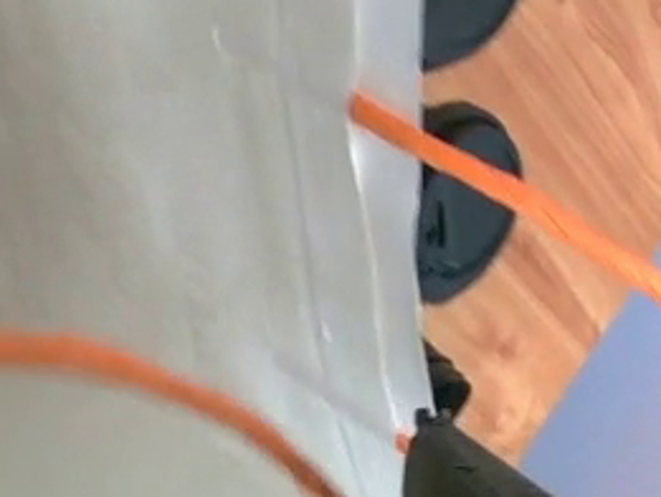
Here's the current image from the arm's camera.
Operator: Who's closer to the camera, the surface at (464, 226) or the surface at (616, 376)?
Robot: The surface at (464, 226)
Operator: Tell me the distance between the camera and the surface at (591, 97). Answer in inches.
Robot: 27.4 inches
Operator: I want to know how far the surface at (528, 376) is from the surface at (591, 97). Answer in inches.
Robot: 7.8 inches
